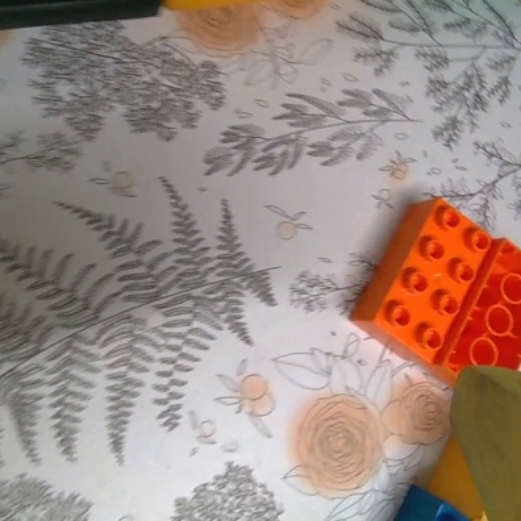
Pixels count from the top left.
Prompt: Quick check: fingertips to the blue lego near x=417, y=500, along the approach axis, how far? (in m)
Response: about 0.065 meters

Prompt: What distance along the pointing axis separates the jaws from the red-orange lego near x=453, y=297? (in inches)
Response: about 4.0 inches

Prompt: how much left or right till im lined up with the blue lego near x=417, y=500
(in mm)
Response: 92 millimeters right

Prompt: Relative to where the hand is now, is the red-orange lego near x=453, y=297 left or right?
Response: right

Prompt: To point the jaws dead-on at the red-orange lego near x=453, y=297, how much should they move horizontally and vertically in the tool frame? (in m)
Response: 0.106 meters right and 0.053 meters down

